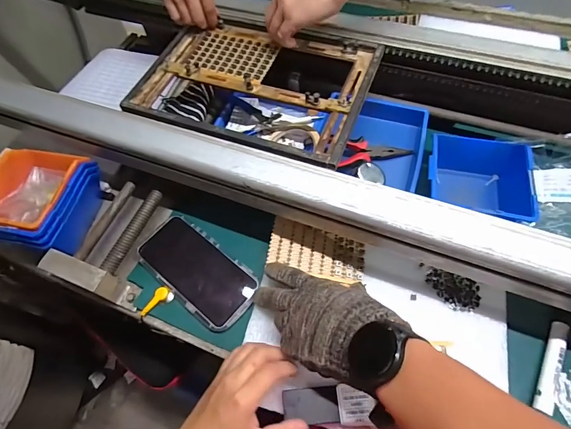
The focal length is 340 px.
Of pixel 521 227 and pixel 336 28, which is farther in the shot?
pixel 336 28

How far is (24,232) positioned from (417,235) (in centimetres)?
43.8

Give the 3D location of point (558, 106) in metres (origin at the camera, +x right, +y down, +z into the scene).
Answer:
(0.364, -0.145, 0.459)

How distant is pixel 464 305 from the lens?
1.300ft

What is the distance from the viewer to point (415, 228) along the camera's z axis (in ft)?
1.098

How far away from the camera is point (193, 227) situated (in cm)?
47.3

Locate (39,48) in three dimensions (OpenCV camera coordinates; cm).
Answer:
(-77.7, -52.4, 108.9)

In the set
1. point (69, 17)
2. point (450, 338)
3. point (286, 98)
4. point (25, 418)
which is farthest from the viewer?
point (69, 17)

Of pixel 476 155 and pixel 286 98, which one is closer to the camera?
pixel 286 98

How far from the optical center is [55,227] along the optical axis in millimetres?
424

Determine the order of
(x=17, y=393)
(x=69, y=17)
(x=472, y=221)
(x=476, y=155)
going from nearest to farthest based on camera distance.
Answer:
(x=472, y=221)
(x=476, y=155)
(x=17, y=393)
(x=69, y=17)

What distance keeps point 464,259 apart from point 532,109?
0.294m

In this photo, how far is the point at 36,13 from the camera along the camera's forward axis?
1044 millimetres

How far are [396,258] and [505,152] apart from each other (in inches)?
8.75

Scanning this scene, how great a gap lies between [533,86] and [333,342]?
428 millimetres

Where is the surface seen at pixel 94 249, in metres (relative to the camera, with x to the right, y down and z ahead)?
(-0.251, 0.046, 0.452)

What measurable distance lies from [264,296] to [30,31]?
1.192 meters

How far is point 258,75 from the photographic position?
48.1cm

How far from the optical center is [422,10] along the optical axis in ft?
2.056

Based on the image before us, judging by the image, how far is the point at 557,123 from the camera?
0.473 metres

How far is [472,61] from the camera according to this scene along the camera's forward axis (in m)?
0.463

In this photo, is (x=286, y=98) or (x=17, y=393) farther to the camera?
(x=17, y=393)

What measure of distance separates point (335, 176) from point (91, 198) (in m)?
0.351
